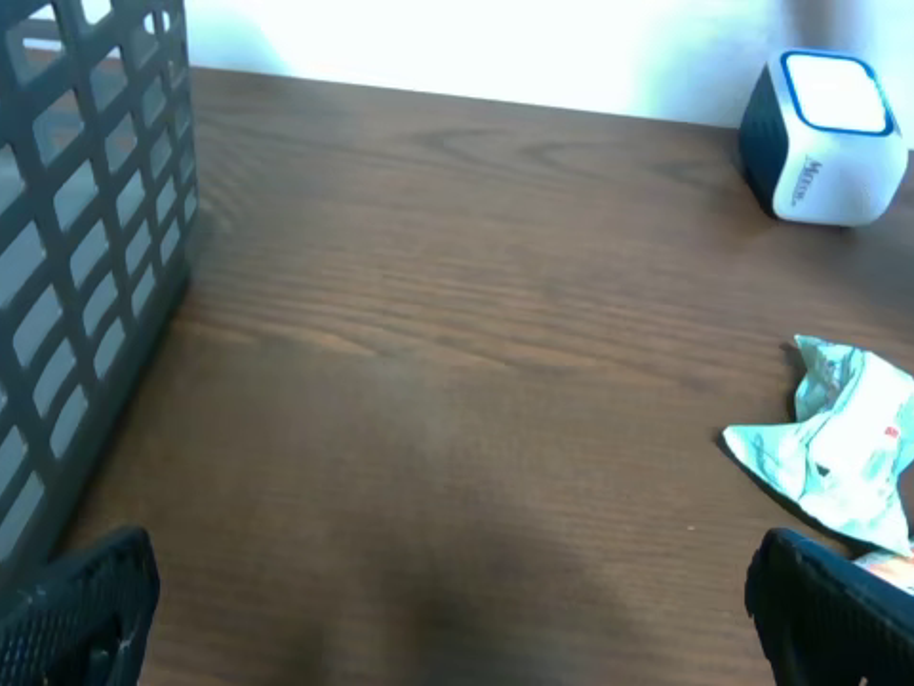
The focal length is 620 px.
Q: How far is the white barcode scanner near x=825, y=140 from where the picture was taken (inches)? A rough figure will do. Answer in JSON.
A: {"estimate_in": 16}
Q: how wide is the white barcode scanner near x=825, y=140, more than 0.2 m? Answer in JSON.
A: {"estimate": false}
